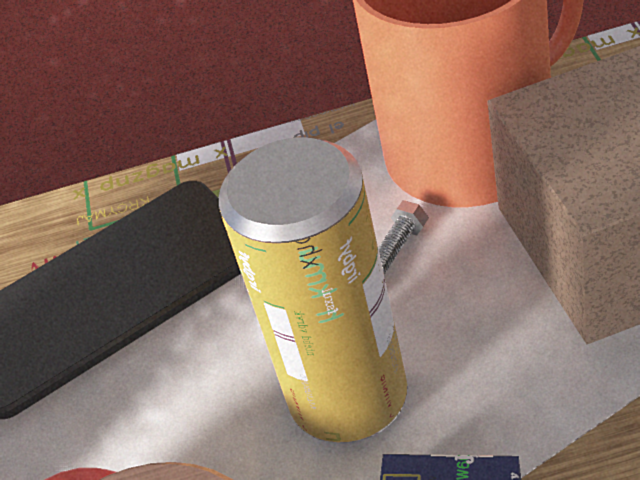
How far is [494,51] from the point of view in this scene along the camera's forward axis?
1.705 ft

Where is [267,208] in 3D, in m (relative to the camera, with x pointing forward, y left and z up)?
(0.416, 0.018, 0.011)

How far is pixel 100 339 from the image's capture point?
55.9cm

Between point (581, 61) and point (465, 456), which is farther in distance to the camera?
point (581, 61)

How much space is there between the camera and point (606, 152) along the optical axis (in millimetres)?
493

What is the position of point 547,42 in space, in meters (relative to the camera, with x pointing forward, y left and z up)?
(0.552, -0.106, 0.092)

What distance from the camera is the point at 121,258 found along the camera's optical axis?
59.4cm

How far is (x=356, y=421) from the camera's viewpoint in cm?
48.8

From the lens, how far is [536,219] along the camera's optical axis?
0.521m

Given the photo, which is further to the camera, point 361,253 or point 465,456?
point 465,456

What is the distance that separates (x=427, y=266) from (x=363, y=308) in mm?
123

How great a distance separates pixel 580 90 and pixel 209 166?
0.705ft

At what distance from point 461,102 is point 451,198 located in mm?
62

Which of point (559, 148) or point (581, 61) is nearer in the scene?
point (559, 148)

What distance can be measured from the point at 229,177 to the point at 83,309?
0.573 ft

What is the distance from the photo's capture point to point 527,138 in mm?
508

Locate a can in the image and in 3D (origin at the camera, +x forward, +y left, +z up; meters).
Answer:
(317, 285), at (0.426, 0.001, -0.016)

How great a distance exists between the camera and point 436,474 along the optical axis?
46.0 centimetres
